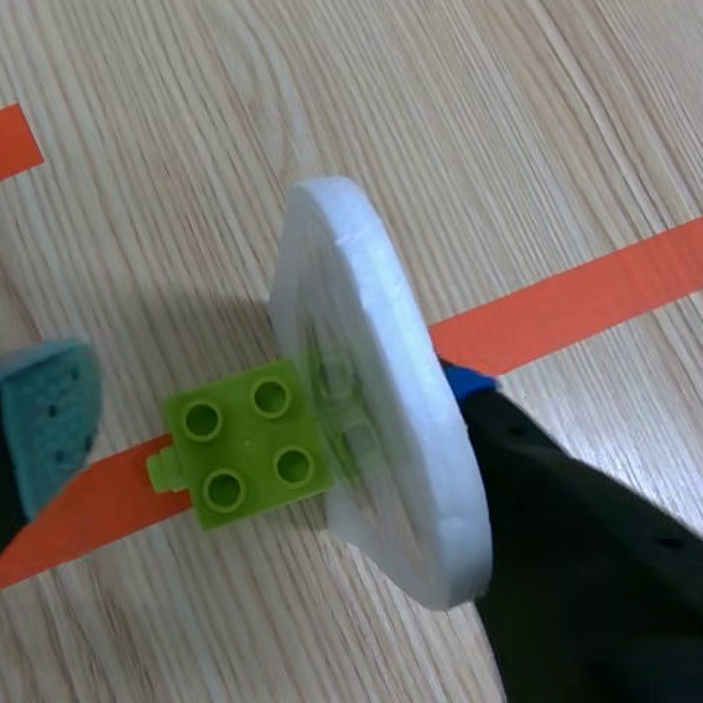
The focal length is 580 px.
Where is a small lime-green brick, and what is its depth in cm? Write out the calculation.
Pixel: (251, 447)
Edges: (211, 382), (255, 514)
Size in the image = √((255 - 211)² + (514 - 382)²) = 139 px
Physical size ≈ 3.3 cm
Depth = focal length × physical size / size in the image = 580 × 3.3 / 139 = 13.8 cm
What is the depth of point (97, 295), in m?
0.161
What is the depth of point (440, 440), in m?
0.082
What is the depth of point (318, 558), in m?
0.153
